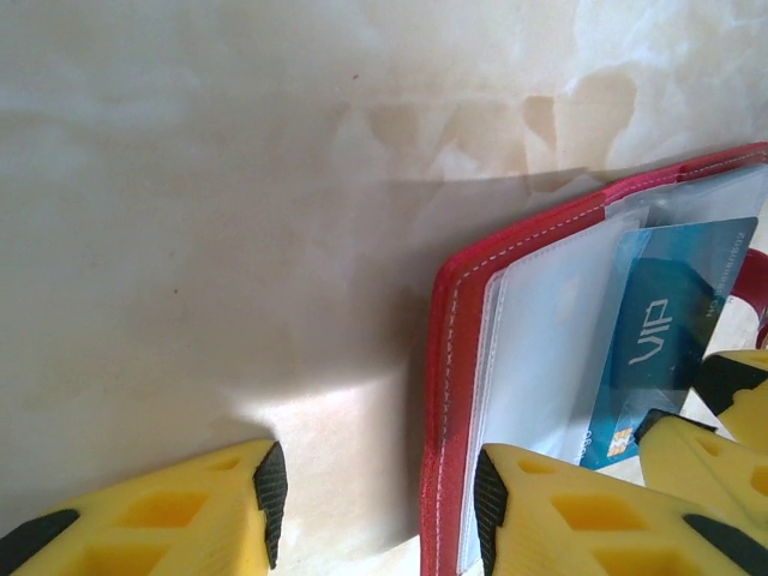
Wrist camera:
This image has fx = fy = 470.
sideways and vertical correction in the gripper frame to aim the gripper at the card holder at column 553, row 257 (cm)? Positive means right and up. +3.7, +3.4
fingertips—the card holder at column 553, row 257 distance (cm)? 5.7
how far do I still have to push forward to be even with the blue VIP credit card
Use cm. 5.0
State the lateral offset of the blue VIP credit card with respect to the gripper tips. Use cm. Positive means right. +8.2
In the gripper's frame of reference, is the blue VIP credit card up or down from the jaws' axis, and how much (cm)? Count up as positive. +2.1
